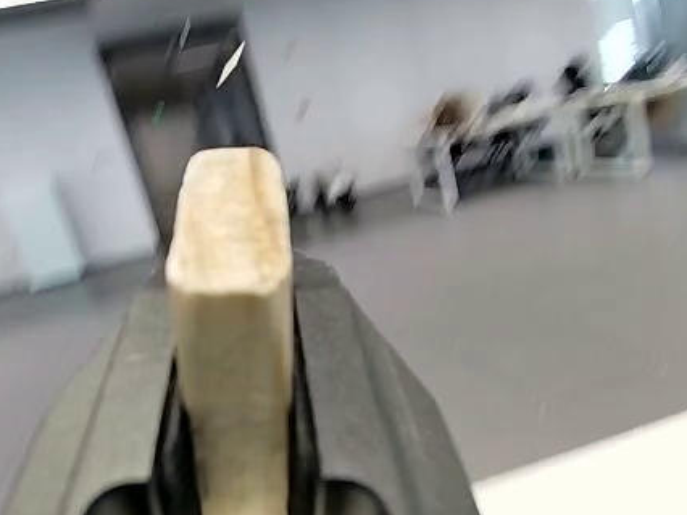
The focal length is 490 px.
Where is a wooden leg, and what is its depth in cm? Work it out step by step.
Location: (233, 380)
Edges: (178, 383), (291, 383)
Size in the image = 291 - 178 = 113 px
Physical size ~ 1.5 cm
Distance = focal length * physical size / size in the image = 490 * 1.5 / 113 = 6.5 cm
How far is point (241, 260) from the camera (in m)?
0.06
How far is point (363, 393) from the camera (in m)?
0.06
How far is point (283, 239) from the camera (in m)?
0.07
